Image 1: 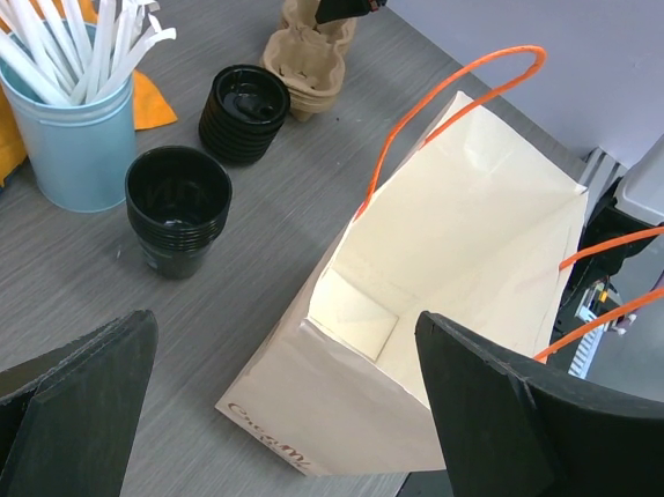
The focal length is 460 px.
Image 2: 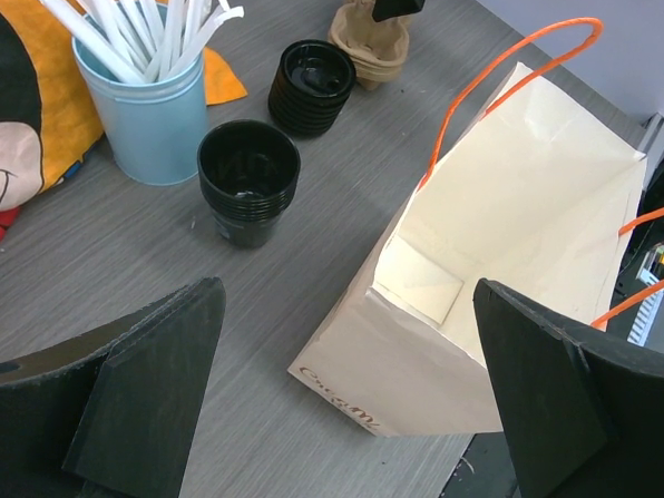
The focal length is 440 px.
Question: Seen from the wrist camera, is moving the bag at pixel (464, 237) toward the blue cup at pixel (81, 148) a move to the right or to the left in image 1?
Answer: Left.

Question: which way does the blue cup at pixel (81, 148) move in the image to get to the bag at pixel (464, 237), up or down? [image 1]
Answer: Down.

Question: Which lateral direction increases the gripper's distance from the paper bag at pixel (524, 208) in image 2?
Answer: Left.

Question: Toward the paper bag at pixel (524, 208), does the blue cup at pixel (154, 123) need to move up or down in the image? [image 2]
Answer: Down.

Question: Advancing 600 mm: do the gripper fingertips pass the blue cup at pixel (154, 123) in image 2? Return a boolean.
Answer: True

